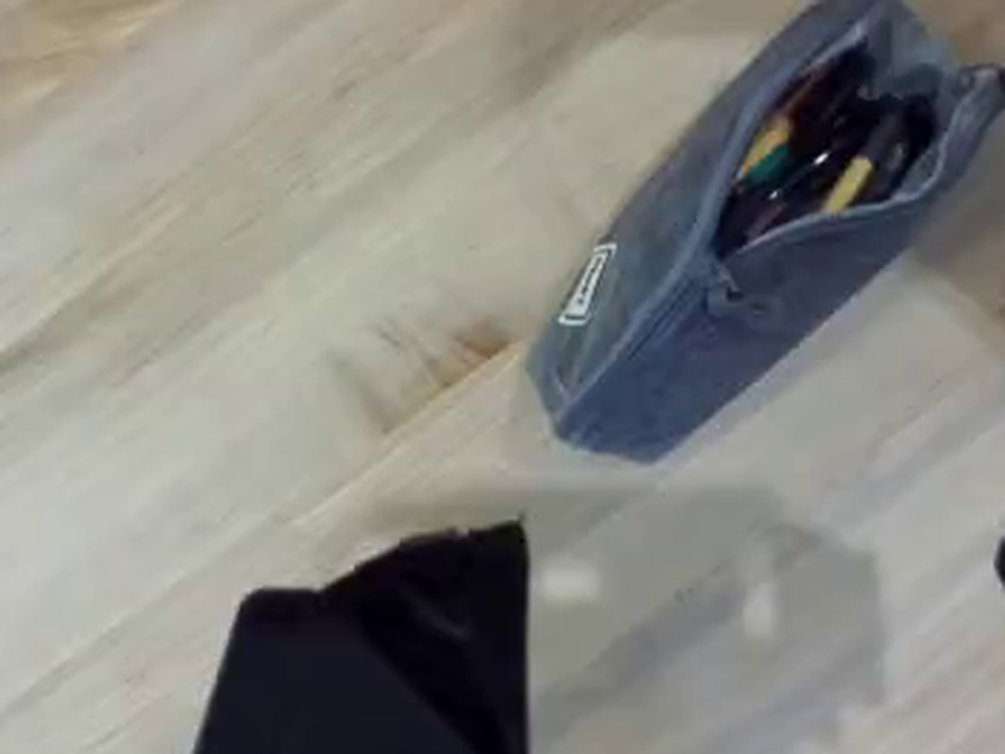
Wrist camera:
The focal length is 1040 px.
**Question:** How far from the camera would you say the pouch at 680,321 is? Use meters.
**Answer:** ~0.393 meters

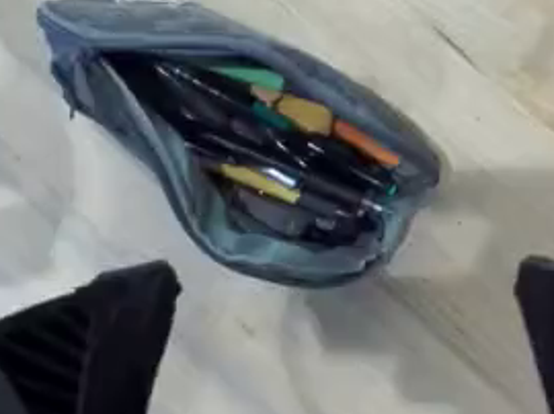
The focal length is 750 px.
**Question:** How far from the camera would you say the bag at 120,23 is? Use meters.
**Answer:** ~0.370 meters

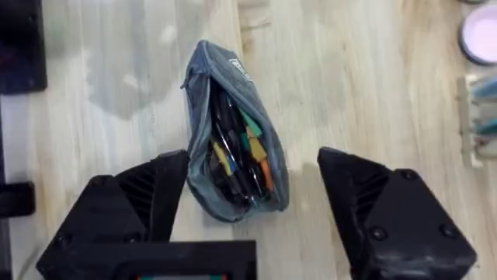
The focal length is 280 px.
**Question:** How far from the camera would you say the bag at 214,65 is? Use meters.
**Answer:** ~0.315 meters

